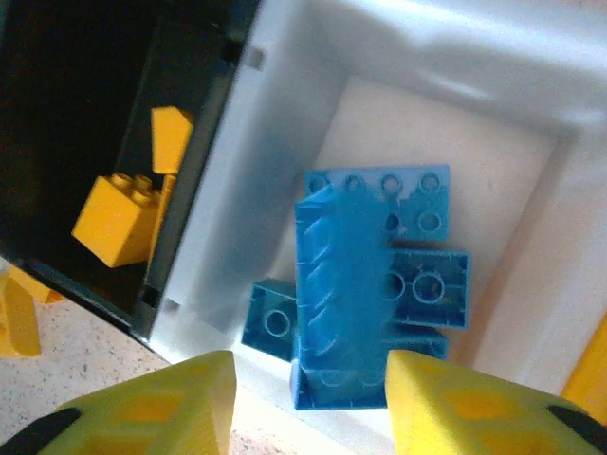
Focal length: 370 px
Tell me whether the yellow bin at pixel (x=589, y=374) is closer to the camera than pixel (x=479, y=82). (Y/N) Y
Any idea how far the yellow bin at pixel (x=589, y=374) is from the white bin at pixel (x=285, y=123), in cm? 12
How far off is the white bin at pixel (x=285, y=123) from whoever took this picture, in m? 0.14
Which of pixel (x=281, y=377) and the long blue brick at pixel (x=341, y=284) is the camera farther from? pixel (x=281, y=377)
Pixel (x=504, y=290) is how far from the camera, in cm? 14
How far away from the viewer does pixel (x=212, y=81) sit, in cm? 12
